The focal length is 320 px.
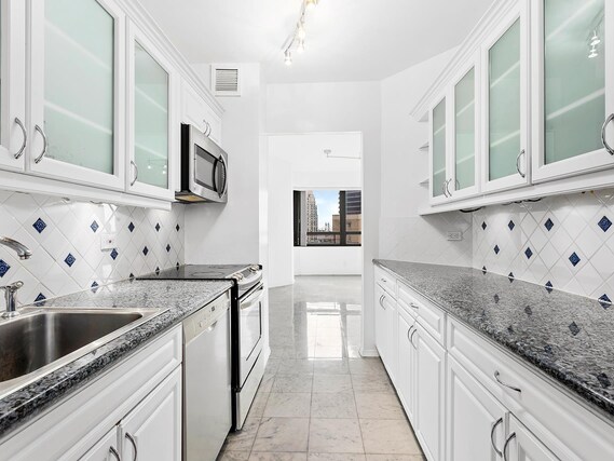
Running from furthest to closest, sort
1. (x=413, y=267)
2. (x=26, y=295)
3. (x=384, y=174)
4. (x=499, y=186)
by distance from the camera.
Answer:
(x=384, y=174)
(x=413, y=267)
(x=499, y=186)
(x=26, y=295)

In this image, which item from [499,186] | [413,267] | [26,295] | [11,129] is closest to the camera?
[11,129]

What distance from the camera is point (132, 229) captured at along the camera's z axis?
1.94m

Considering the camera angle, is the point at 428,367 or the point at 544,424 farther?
the point at 428,367

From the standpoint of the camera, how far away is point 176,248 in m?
2.54

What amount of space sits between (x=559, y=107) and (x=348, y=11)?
1566 mm

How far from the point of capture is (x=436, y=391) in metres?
1.41

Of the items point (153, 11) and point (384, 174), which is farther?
point (384, 174)

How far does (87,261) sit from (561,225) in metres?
2.28

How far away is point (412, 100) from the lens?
2.95 m

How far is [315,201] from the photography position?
27.5 feet

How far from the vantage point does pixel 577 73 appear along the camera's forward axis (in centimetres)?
106

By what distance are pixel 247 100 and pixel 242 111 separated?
0.10 metres

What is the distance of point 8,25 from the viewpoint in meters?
0.87

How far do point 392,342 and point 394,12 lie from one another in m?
2.27

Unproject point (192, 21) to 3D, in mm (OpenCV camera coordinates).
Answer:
(-793, -1455, 2263)

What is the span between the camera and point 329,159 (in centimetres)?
645

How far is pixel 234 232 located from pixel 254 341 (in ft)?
2.99

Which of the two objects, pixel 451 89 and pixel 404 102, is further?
pixel 404 102

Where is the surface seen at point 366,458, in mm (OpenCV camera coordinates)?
(310, 1184, 1688)

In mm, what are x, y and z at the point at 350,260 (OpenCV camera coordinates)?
(1090, 757, 8155)

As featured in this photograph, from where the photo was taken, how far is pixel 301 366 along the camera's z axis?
9.21 ft

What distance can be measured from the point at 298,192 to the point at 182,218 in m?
5.57
